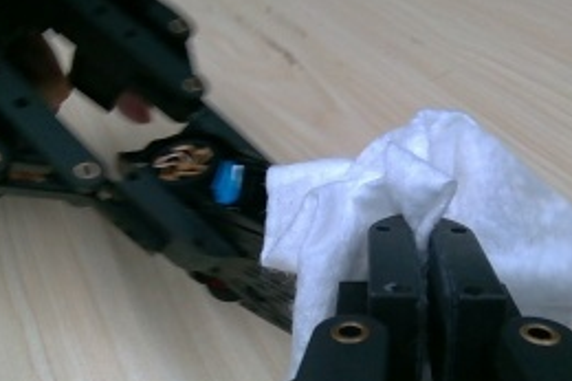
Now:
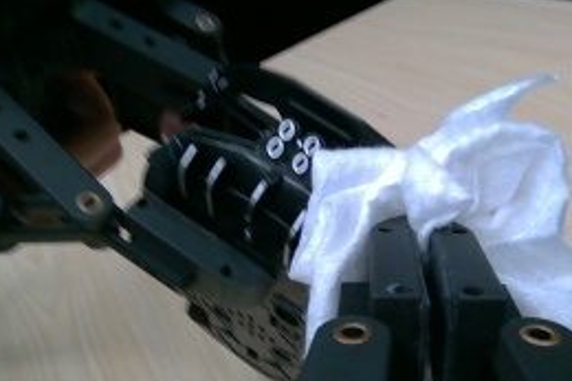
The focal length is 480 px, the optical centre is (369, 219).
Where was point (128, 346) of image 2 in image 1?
[69, 274]
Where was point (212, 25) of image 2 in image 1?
moved
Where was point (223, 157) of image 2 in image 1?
moved
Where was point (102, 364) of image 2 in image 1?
[30, 292]
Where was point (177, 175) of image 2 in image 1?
moved
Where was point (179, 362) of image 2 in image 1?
[140, 306]
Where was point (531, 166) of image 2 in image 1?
moved
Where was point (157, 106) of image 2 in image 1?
moved
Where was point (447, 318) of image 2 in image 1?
on the gripper
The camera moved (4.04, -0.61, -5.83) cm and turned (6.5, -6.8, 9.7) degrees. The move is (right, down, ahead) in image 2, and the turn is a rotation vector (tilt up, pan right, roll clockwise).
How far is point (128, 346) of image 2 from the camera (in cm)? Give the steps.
In image 1: (69, 274)
Lens distortion: small
With the camera's turn undone = (69, 274) rotated by (-6.5, 6.8, -9.7) degrees = (154, 368)
Shift in x = 154 - 128 = 26 px
Pixels from centre = 154 - 369 = -215 px
Depth = (focal length * move right - pixels from centre * move ahead) / shift = (480 * 4.04 - (-215) * (-5.83)) / 26 = (1939.2 - 1253.45) / 26 = 685.75 / 26 = 26.4 cm
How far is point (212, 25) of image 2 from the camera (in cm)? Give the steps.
In image 1: it moved, so can't triangulate
Estimated depth ≈ 15.0 cm
